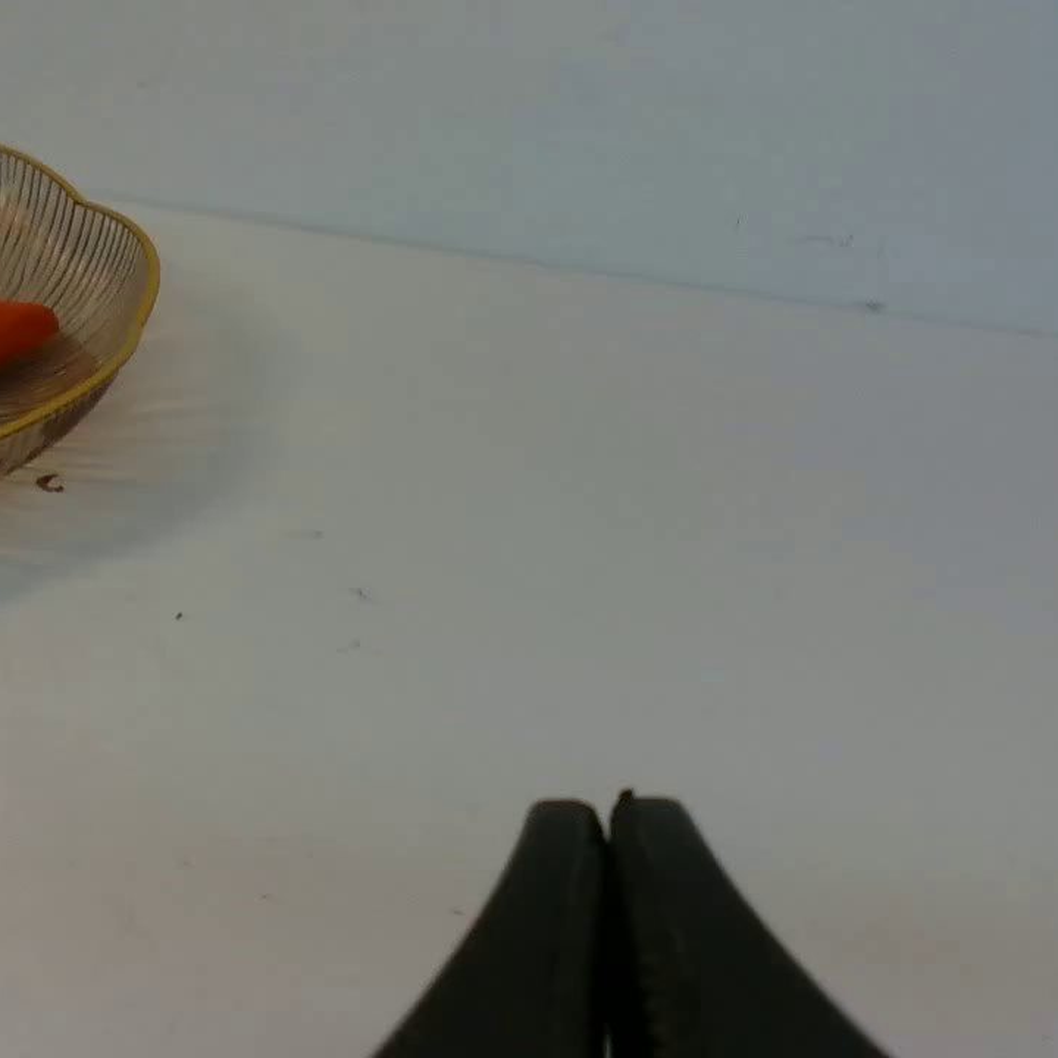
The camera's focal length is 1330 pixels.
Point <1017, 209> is two inches above the table.
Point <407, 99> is two inches above the table.
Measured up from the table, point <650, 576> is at zero inches.
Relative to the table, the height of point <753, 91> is three inches.
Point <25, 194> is one inch above the table.
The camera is nine inches above the table.
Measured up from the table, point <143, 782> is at zero inches.
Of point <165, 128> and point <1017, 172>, point <165, 128> is lower.
